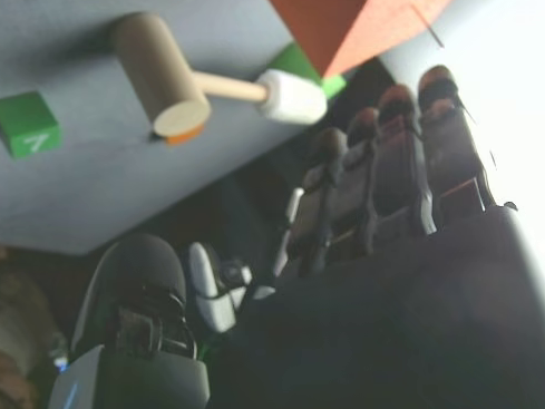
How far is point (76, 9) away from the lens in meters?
0.225

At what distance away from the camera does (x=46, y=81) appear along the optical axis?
0.267 metres

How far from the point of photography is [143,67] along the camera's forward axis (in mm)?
245

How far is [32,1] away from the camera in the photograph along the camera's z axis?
20.6 centimetres

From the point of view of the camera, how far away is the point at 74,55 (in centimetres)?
25.8

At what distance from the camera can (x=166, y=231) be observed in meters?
0.862

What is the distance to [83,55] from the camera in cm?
26.3

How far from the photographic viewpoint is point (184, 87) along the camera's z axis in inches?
9.60

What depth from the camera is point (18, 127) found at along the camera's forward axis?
0.258 metres

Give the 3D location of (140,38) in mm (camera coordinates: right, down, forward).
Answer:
(-83, -106, 249)
